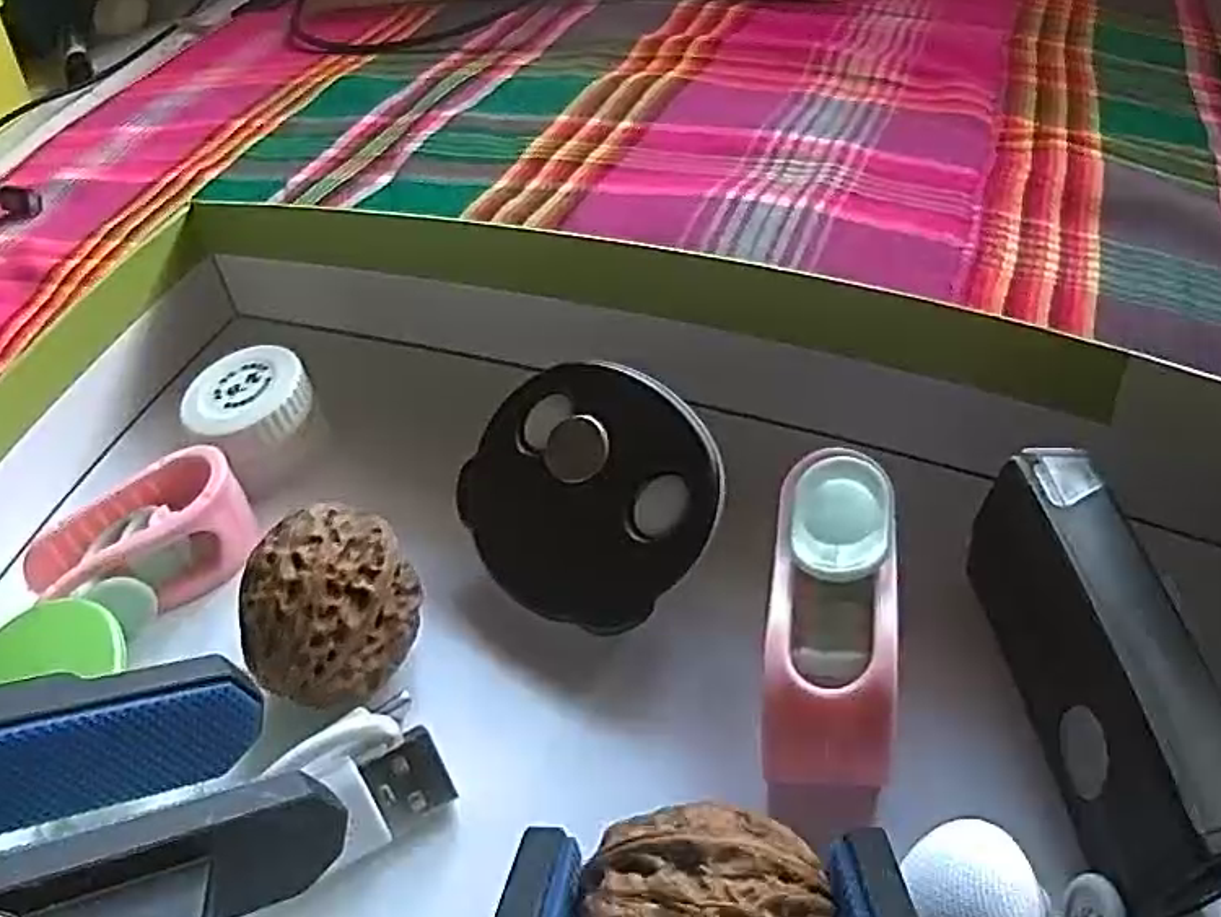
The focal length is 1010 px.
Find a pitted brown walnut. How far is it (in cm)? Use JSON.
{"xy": [331, 603], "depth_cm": 13.9}
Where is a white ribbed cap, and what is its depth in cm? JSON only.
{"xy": [246, 396], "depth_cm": 17.7}
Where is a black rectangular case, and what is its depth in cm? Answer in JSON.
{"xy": [1125, 681], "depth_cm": 11.8}
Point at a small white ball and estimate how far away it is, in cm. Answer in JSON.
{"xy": [971, 893], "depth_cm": 10.9}
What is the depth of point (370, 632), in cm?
14.5
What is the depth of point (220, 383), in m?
0.180
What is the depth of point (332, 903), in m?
0.136
